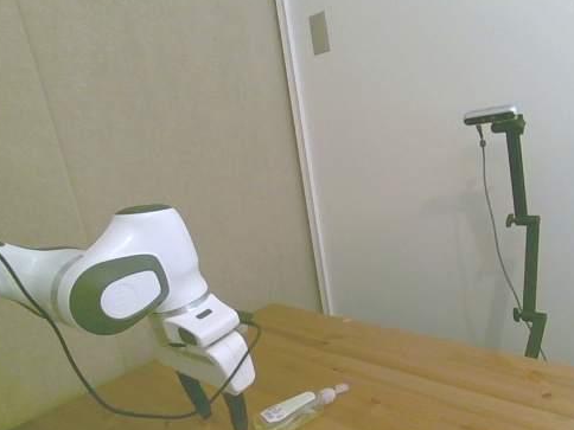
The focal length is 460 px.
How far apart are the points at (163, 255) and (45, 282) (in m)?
0.135
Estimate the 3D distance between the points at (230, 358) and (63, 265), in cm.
22.5
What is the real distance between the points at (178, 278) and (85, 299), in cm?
11.5
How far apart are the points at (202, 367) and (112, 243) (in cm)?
20.9
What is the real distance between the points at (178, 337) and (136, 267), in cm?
11.8
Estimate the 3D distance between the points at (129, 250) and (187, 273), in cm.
8.0
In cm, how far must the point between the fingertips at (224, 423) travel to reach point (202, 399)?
5.2
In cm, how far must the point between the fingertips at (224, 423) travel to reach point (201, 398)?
5.4
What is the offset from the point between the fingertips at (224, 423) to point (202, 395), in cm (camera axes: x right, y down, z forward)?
-3.9, -3.9, 1.3
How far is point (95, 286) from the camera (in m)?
0.505
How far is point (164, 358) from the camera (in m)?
0.710
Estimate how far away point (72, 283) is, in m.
0.508
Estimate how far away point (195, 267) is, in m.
0.613
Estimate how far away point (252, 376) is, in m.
0.619
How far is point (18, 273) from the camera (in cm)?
55.1
